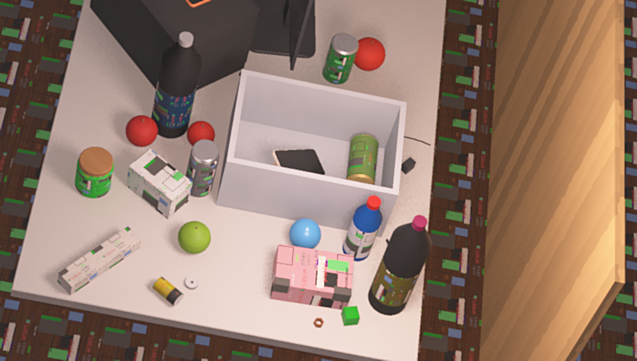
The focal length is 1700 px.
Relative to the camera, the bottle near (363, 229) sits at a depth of 368 centimetres.
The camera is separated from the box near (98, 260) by 361 centimetres.
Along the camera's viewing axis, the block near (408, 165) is 393 centimetres out.
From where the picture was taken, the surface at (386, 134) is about 393 centimetres away.
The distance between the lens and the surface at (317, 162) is 389 centimetres.
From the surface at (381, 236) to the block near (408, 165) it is 20 centimetres.
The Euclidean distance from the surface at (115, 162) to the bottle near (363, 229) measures 59 centimetres.
